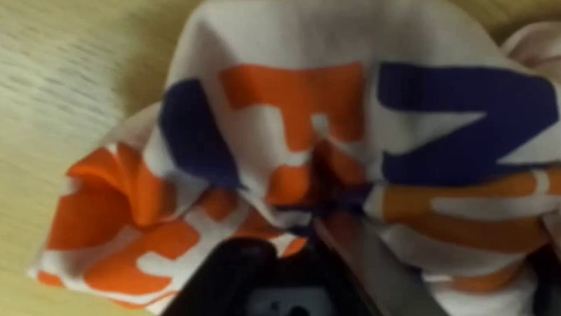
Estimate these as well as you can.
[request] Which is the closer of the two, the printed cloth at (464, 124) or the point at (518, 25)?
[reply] The printed cloth at (464, 124)
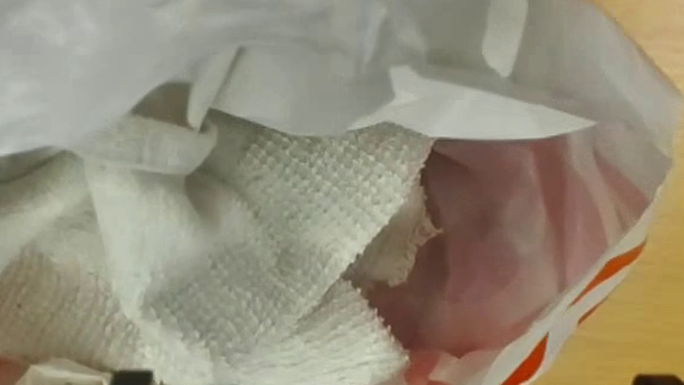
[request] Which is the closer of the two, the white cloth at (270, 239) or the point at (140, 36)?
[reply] The point at (140, 36)
